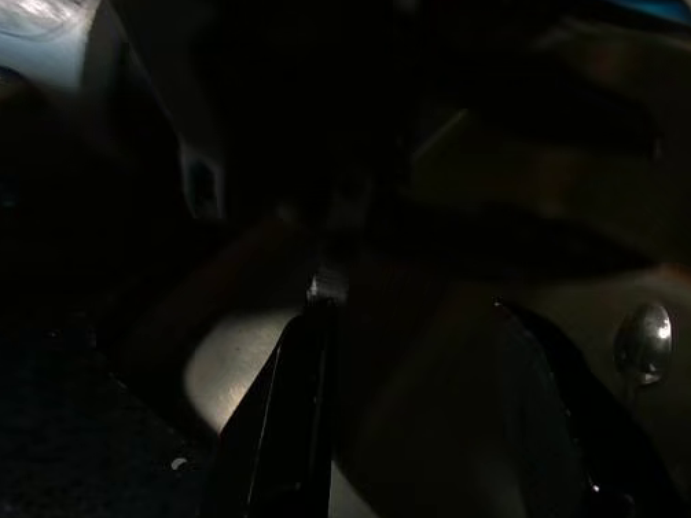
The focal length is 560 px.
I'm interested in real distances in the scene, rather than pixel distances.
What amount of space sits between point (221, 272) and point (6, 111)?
91 mm

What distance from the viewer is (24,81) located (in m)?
0.12

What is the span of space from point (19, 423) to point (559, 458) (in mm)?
135

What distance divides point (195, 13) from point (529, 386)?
0.248 ft

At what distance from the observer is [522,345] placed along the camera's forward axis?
9.3 cm

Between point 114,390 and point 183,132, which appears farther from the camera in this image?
point 114,390

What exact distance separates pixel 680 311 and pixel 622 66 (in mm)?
204

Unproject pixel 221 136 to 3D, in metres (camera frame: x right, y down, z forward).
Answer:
(-0.022, -0.022, 0.097)

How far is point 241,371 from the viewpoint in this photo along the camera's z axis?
0.19 metres

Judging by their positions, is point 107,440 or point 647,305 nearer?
point 107,440

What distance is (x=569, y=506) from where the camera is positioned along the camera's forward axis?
70 mm

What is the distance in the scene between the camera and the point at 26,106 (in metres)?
0.13

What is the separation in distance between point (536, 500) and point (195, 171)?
0.08 metres

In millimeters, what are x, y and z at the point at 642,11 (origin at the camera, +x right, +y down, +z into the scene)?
(201, -168, 356)

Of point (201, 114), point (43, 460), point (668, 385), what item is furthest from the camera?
point (668, 385)

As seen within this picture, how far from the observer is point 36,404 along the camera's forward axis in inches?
5.95

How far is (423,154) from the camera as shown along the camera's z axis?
0.854 ft

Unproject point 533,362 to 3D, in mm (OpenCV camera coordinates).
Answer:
(30, 16, 87)

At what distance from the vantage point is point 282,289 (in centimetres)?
21.5

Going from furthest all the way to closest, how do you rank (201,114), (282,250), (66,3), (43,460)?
1. (282,250)
2. (43,460)
3. (66,3)
4. (201,114)

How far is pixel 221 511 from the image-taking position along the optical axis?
0.07 metres

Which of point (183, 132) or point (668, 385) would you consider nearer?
point (183, 132)
